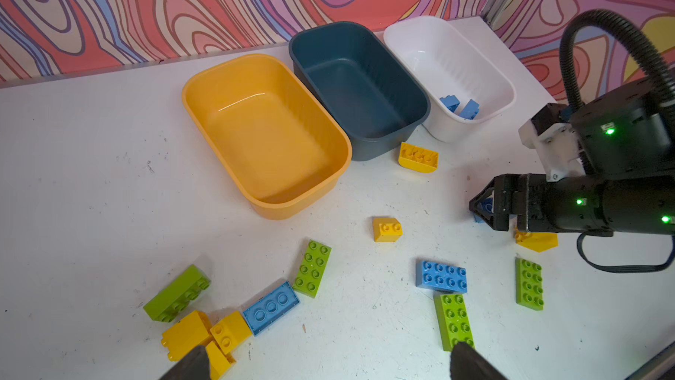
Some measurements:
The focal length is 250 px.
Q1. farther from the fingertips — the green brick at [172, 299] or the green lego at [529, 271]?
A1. The green lego.

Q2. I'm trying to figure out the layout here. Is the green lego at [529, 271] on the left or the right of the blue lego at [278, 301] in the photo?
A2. Right.

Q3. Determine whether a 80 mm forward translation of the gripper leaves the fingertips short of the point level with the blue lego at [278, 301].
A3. Yes.

